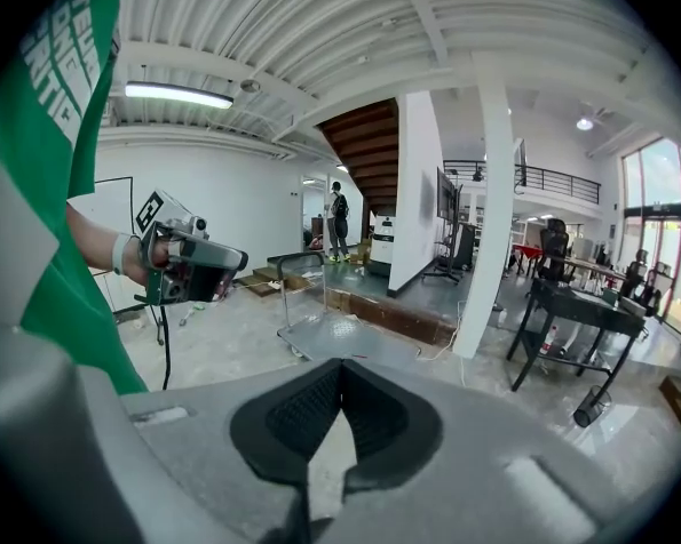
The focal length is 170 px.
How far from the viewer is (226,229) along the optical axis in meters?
2.711

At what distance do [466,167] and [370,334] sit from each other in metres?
7.267

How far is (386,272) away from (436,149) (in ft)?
9.044

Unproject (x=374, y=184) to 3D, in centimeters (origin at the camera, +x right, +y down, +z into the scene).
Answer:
(66.6, -170.8, 312.2)

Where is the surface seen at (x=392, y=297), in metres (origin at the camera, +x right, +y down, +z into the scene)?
(0.605, 0.303, 1.968)

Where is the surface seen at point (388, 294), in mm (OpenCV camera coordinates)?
(570, 265, 1992)

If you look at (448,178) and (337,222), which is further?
(337,222)

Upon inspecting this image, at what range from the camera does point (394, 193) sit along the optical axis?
10.277ft

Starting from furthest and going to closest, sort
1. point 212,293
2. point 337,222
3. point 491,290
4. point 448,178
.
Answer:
point 337,222
point 448,178
point 491,290
point 212,293

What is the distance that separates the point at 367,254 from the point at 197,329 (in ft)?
10.263

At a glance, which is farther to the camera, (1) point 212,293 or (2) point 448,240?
(2) point 448,240

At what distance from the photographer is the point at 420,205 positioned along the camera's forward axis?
2154 millimetres

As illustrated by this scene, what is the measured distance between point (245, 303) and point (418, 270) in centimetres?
274.0

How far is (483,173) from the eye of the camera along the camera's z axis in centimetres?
471.6

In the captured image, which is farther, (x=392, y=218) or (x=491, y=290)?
(x=392, y=218)

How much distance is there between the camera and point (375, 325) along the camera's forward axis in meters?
1.930

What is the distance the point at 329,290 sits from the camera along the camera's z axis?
7.530ft

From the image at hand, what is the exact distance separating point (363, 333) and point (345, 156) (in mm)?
2924

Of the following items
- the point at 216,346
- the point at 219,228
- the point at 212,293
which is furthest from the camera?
the point at 219,228

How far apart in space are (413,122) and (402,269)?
5.754 feet

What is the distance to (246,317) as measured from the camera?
1.982 m

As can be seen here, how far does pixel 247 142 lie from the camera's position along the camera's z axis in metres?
2.242

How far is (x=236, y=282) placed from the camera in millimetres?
3058
